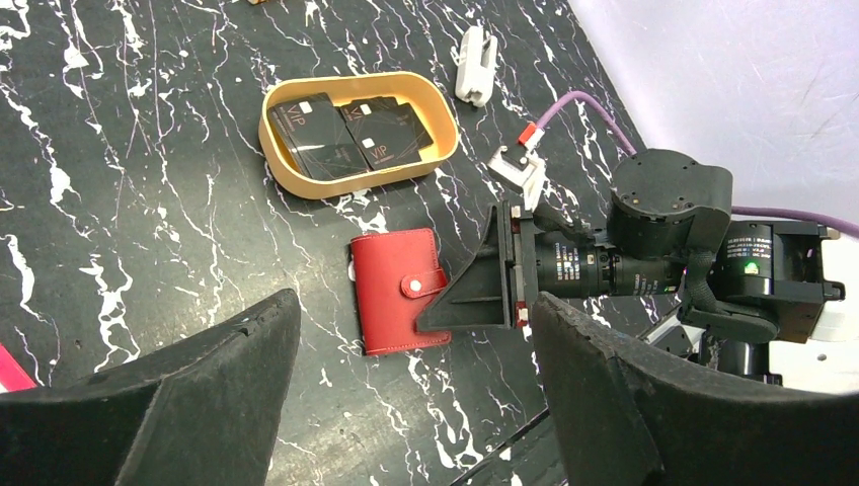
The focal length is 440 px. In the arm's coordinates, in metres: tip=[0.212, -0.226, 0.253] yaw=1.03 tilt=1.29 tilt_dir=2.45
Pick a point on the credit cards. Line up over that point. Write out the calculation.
Credit cards: at (345, 135)
Going straight down, the gripper lands at: (279, 366)
Error right in the image ≈ 0.030 m
Error up in the image ≈ 0.210 m
Image right, in the arm's axes = (cos(yaw), sin(yaw)) = (cos(1.03), sin(1.03)) = (0.515, 0.857)
Image up, in the arm's axes = (-sin(yaw), cos(yaw)) = (-0.857, 0.515)
Move = error right · image right + error up · image up = 0.030 · (0.515, 0.857) + 0.210 · (-0.857, 0.515) = (-0.165, 0.134) m
Target = tip + move = (0.212, -0.226) + (-0.165, 0.134) = (0.047, -0.092) m
Length of the move = √((-0.165)² + 0.134²) = 0.213 m
Lined up before moving (within 0.02 m)? 0.213 ≥ 0.02, so no
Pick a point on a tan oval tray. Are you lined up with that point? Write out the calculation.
Tan oval tray: at (356, 182)
Going straight down, the gripper lands at: (279, 366)
Error right in the image ≈ 0.041 m
Error up in the image ≈ 0.159 m
Image right, in the arm's axes = (cos(yaw), sin(yaw)) = (cos(1.03), sin(1.03)) = (0.515, 0.857)
Image up, in the arm's axes = (-sin(yaw), cos(yaw)) = (-0.857, 0.515)
Move = error right · image right + error up · image up = 0.041 · (0.515, 0.857) + 0.159 · (-0.857, 0.515) = (-0.115, 0.117) m
Target = tip + move = (0.212, -0.226) + (-0.115, 0.117) = (0.097, -0.109) m
Length of the move = √((-0.115)² + 0.117²) = 0.164 m
Lined up (within 0.02 m)? 0.164 ≥ 0.02, so no
